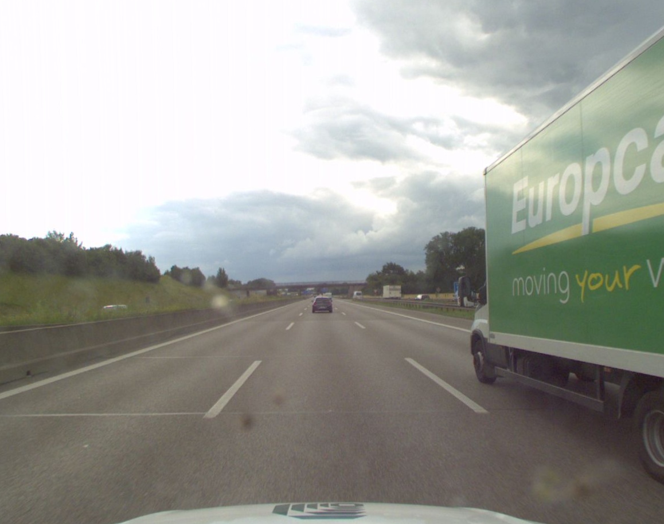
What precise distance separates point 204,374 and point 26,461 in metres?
5.60

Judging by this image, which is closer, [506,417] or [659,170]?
[659,170]

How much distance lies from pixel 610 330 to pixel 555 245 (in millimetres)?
1286

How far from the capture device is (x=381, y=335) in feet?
65.3

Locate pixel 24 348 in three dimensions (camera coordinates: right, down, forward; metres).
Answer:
(-6.11, 1.71, 10.72)

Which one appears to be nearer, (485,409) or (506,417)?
(506,417)

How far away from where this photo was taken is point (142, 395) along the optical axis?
8398 mm

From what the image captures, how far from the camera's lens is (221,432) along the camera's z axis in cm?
617

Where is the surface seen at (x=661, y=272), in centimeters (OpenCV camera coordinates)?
(237, 9, 413)

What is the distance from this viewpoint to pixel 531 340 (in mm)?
6503

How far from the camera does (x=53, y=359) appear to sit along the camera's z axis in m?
11.7

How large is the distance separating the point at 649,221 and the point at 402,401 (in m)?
4.30

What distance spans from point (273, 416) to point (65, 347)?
25.2ft

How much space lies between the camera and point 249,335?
2093 cm

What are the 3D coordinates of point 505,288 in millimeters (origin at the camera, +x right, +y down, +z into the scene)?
(2539, 404, 8302)

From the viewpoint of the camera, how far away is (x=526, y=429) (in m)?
6.05

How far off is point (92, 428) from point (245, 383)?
11.2ft

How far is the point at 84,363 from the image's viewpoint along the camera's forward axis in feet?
41.9

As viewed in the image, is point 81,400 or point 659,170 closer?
point 659,170

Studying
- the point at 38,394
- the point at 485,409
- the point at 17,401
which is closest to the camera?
the point at 485,409

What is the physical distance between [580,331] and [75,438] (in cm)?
533

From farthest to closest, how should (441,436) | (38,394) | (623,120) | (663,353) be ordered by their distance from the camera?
(38,394) > (441,436) > (623,120) > (663,353)

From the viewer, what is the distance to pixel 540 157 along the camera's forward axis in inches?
246
